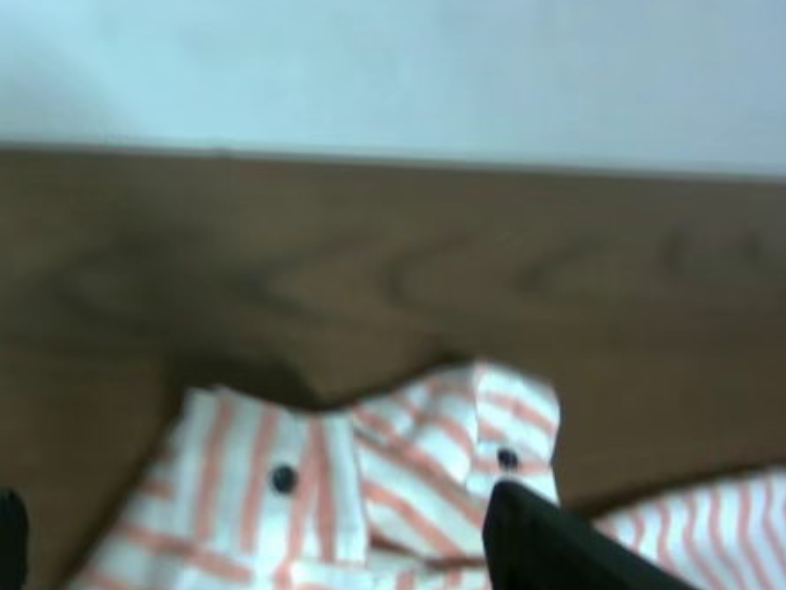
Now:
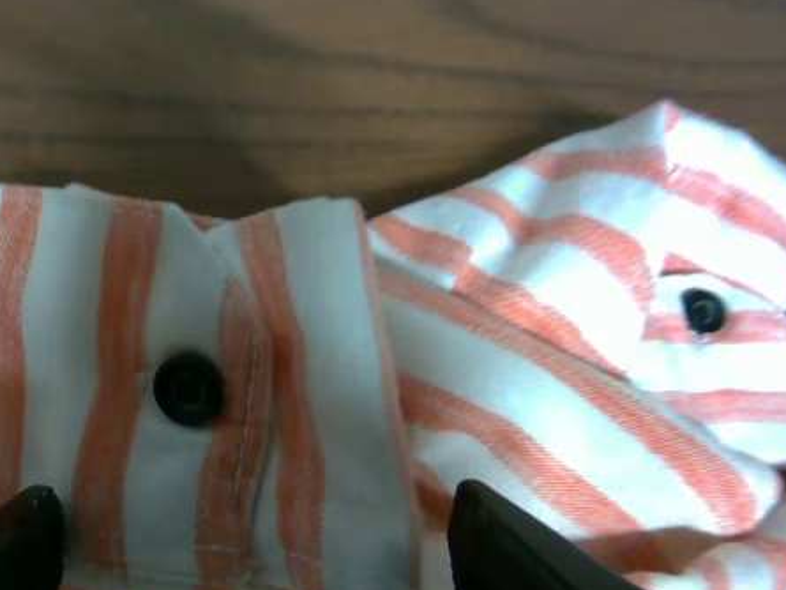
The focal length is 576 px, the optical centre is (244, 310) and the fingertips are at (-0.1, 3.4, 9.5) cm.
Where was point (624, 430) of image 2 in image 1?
[456, 510]
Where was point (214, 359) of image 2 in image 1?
[296, 469]
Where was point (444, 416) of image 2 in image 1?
[380, 499]
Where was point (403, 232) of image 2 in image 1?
[366, 415]
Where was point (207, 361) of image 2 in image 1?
[294, 469]
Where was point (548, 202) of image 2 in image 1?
[429, 406]
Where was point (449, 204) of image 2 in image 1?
[385, 402]
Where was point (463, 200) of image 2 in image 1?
[392, 401]
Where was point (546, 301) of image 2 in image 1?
[427, 452]
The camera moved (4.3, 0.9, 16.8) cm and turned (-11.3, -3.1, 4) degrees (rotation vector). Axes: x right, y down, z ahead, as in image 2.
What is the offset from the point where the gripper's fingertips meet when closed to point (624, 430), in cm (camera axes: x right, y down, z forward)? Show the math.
Same point in image 1: (456, 510)
Lens distortion: small
Without the rotation = (456, 510) rotated by (11.3, 3.1, -4) degrees = (491, 377)
Shift in x = 491 - 624 = -133 px
Pixels from centre = 491 - 244 = 247 px
Depth = (focal length · move right - pixels from centre · move ahead) / shift = (576 · 4.3 - 247 · 16.8) / (-133) = (2476.8 - 4149.6) / (-133) = -1672.8 / (-133) = 12.6 cm
Right of the camera = (x - centre x) · depth / focal length = (624 - 244) · 12.6 / 576 = 8.3 cm
Down from the camera = (y - centre y) · depth / focal length = (430 - 310) · 12.6 / 576 = 2.6 cm
Offset = (right, down, depth) - fingertips = (8.3, 2.6, 12.6) - (-0.1, 3.4, 9.5) = (8.4, -0.8, 3.1) cm
Would closing now pinch that exact spot? no
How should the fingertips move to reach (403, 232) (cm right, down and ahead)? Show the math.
Same point in image 1: (366, 415)
Lens distortion: small
Without the rotation = (366, 415) rotated by (11.3, 3.1, -4) degrees = (400, 291)
Shift in y = 291 - 232 = 59 px
Pixels from centre = 291 - 310 = -19 px
Depth = (focal length · move down - pixels from centre · move ahead) / shift = (576 · 0.9 - (-19) · 16.8) / 59 = (518.4 - (-319.2)) / 59 = 837.6 / 59 = 14.2 cm
Right of the camera = (x - centre x) · depth / focal length = (403 - 244) · 14.2 / 576 = 3.9 cm
Down from the camera = (y - centre y) · depth / focal length = (232 - 310) · 14.2 / 576 = -1.9 cm
Offset = (right, down, depth) - fingertips = (3.9, -1.9, 14.2) - (-0.1, 3.4, 9.5) = (4.0, -5.3, 4.7) cm
Would closing now pinch that exact spot? no
